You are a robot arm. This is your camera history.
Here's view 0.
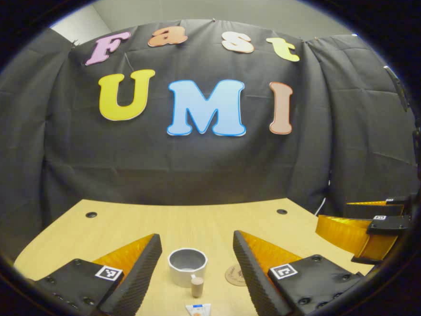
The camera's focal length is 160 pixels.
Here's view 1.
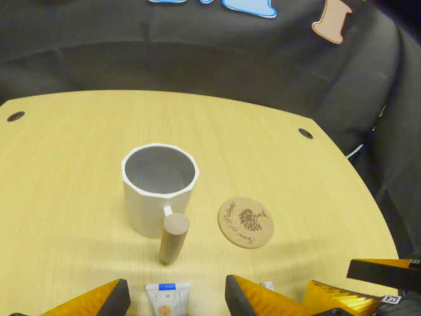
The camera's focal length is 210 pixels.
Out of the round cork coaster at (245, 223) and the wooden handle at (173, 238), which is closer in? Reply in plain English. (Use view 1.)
Comparing how far the round cork coaster at (245, 223) and the wooden handle at (173, 238) are from the camera, the nearer is the wooden handle.

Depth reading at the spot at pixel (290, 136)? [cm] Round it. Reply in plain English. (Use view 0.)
The camera is separated from the spot at pixel (290, 136) by 65 centimetres.

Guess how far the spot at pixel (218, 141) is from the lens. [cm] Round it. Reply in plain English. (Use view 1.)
The spot at pixel (218, 141) is at a depth of 44 centimetres.

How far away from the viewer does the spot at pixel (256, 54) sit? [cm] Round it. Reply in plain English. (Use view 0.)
The estimated depth of the spot at pixel (256, 54) from the camera is 57 centimetres.

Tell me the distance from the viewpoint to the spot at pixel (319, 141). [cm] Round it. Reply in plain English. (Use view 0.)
The camera is separated from the spot at pixel (319, 141) by 60 centimetres.

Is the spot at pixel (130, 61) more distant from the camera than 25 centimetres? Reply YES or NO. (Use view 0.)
YES.

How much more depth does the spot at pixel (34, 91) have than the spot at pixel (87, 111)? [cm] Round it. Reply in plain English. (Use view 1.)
Relative to the spot at pixel (87, 111), the spot at pixel (34, 91) is further back by 12 centimetres.

